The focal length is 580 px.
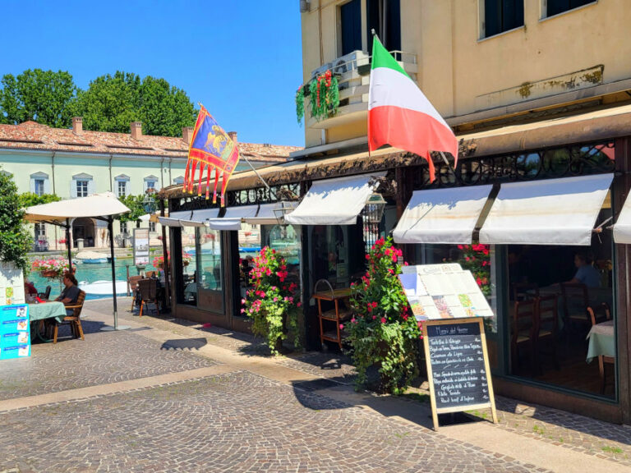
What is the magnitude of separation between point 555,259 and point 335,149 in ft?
14.0

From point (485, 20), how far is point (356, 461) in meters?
6.53

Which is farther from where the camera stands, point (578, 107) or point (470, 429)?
point (578, 107)

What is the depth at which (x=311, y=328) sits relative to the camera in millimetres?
9845

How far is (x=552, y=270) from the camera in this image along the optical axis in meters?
8.65

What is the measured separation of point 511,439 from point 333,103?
632 cm

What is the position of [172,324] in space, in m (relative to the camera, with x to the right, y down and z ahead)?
(-3.26, 2.02, 13.21)

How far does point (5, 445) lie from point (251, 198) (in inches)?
260

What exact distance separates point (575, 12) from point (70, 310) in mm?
10182

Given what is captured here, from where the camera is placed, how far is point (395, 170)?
791 cm

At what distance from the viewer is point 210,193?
12.6 m

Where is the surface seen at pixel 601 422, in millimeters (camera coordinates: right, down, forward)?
(2883, 1880, 5935)

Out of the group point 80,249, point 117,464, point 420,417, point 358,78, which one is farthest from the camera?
point 80,249

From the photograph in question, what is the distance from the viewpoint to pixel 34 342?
11276 mm

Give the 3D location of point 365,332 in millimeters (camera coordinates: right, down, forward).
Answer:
(604, 1175, 7082)

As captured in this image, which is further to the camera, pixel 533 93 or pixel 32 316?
pixel 32 316

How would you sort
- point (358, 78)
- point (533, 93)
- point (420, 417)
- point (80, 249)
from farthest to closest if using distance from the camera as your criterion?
point (80, 249) > point (358, 78) > point (533, 93) > point (420, 417)

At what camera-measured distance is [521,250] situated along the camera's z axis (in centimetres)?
721

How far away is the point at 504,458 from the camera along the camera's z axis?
200 inches

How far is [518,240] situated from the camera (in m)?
5.86

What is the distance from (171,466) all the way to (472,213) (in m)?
4.11

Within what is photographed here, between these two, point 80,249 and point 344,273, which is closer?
point 344,273

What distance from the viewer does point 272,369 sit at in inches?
342
